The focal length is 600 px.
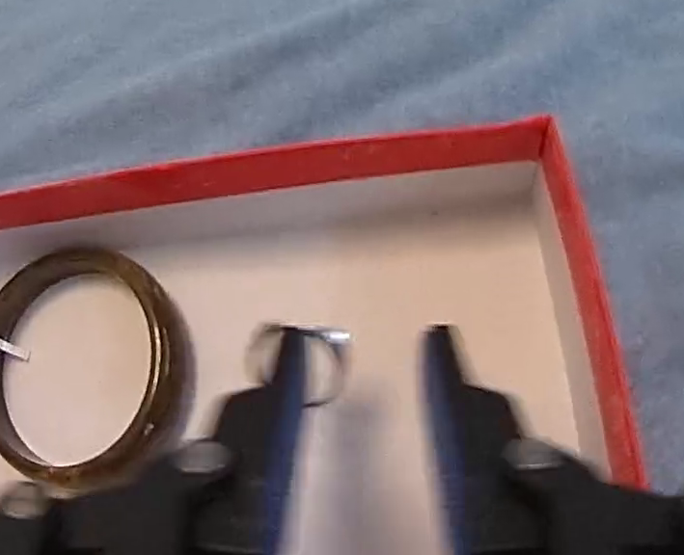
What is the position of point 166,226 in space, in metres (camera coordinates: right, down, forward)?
(-0.050, -0.014, 0.165)

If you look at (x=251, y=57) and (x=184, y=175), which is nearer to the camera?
(x=184, y=175)

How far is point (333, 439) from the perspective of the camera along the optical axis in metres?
0.15

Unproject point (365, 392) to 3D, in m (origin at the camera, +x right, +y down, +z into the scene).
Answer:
(0.006, 0.030, 0.153)

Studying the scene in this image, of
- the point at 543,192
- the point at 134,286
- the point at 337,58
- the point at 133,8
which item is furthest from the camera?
the point at 133,8

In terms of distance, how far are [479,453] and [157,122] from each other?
167 mm

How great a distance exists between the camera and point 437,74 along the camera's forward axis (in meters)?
0.19

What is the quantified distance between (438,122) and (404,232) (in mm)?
41

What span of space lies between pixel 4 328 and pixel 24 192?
0.05 metres

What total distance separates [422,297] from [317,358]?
0.106 feet

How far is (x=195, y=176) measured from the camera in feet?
0.48

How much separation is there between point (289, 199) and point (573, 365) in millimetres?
85

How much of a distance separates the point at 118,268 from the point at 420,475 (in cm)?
10.4

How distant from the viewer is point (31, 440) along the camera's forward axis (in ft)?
0.53

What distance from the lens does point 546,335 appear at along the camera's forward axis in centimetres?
14.9

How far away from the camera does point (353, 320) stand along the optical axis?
0.16 m

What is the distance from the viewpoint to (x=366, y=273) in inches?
6.47

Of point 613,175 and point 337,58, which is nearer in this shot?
point 613,175

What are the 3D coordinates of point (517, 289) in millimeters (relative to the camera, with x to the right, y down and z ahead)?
(47, 4, 155)

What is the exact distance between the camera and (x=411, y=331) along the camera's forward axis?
0.513 ft

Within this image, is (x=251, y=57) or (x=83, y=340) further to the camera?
(x=251, y=57)

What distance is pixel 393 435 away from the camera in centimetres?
14.8

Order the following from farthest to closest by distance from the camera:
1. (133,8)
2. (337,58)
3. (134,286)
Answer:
(133,8) → (337,58) → (134,286)
